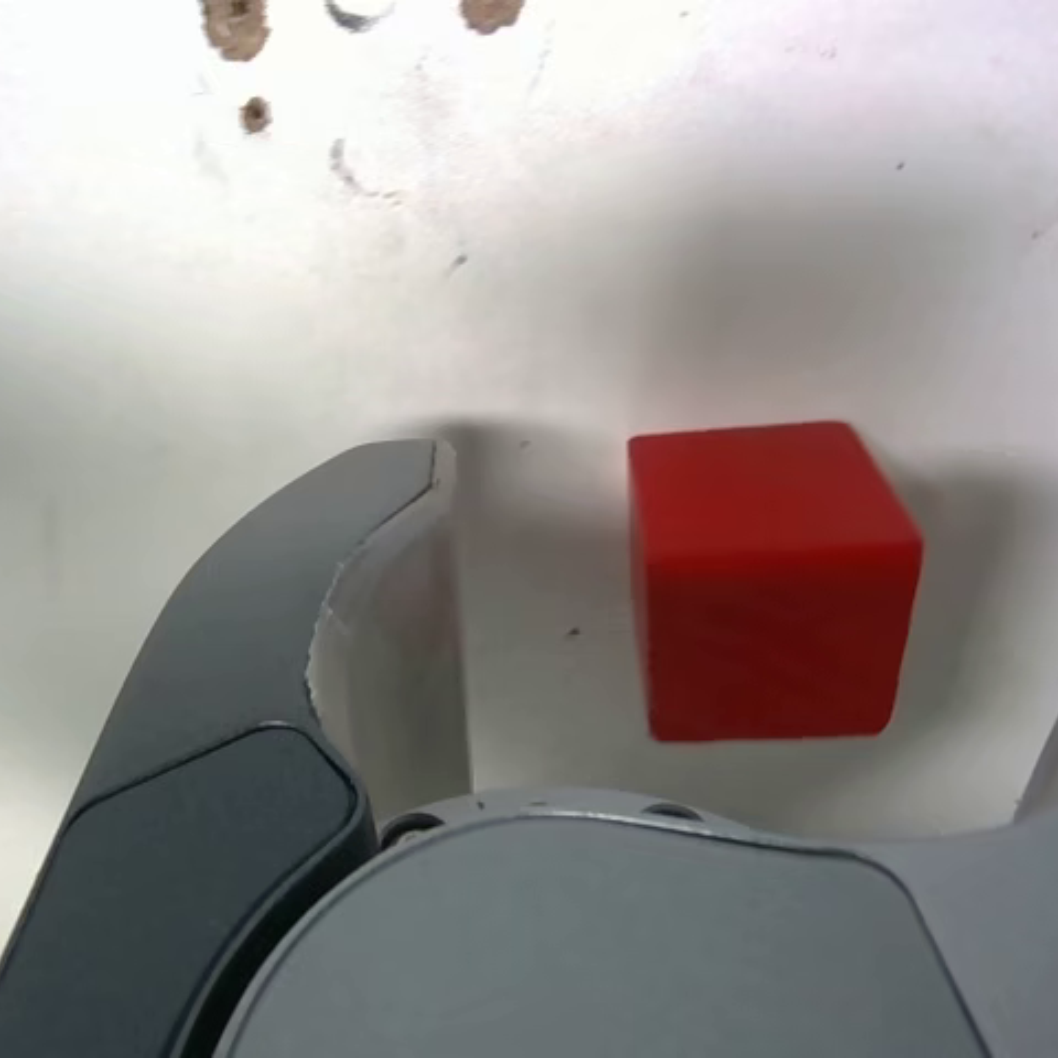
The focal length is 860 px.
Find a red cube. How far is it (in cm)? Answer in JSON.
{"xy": [770, 578], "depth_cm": 12.6}
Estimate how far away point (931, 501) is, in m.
0.163
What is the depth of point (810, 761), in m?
0.203
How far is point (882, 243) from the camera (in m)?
0.139
